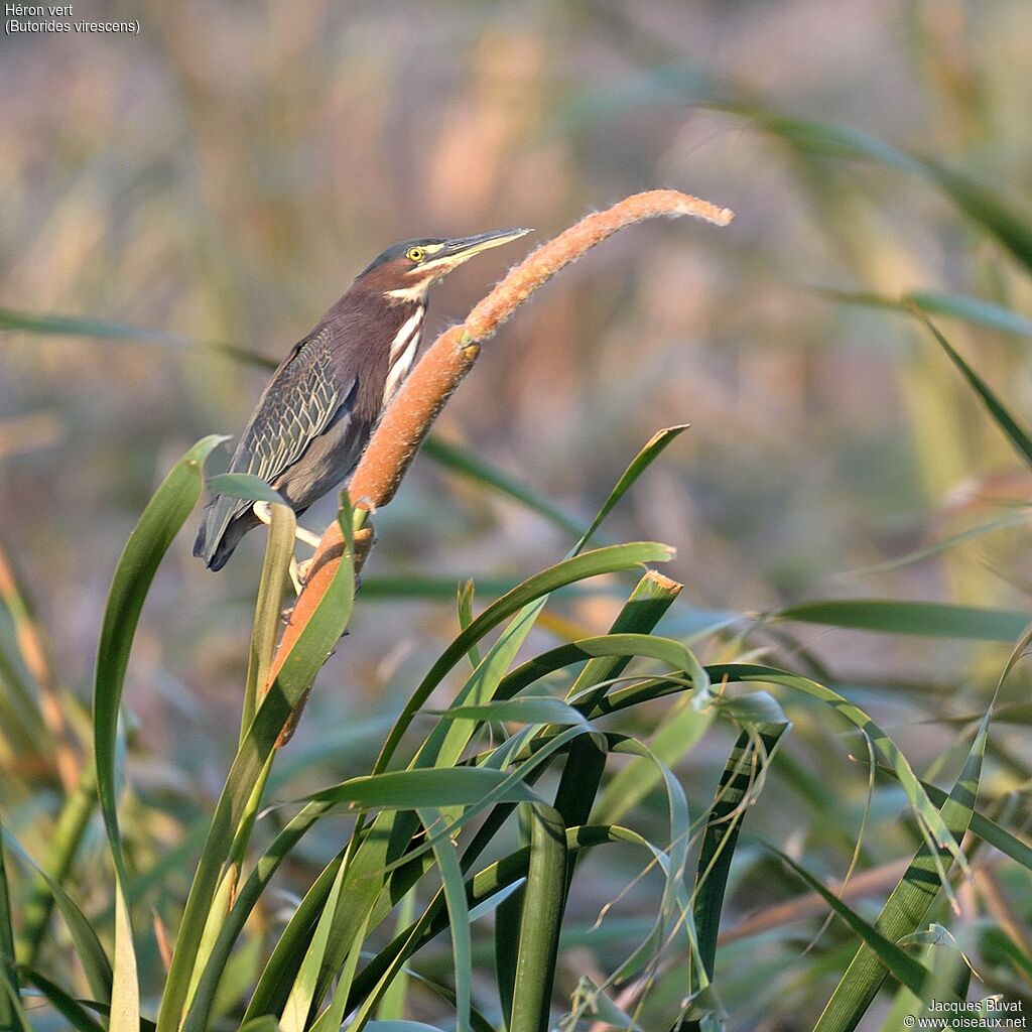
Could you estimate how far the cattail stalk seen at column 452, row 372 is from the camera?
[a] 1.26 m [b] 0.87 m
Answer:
a
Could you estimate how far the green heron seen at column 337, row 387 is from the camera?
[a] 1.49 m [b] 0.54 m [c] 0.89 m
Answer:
a
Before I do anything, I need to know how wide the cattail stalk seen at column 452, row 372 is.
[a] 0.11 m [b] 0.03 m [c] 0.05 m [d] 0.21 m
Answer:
b
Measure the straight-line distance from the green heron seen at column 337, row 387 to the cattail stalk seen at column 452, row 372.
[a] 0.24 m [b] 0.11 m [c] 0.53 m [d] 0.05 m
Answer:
a
